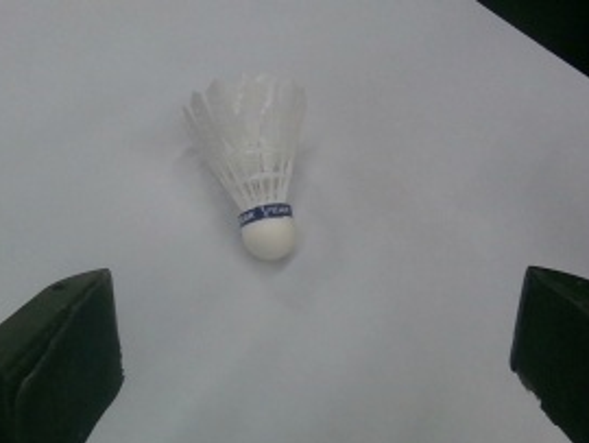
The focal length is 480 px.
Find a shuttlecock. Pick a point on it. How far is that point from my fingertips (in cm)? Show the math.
Where the fingertips would meet: pixel (309, 293), depth: about 11.4 cm
Shuttlecock: pixel (256, 164), depth: about 22.0 cm
Ahead = object depth - fingertip depth = 22.0 - 11.4 = 10.6 cm
Right of the fingertips: about -1.6 cm
Down from the fingertips: about -5.3 cm
Distance = sqrt(ahead^2 + right^2 + down^2) = sqrt(10.6^2 + (-1.6)^2 + (-5.3)^2) = 12.0 cm
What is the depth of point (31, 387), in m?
0.07
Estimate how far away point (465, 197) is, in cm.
29.0
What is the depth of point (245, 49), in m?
0.30
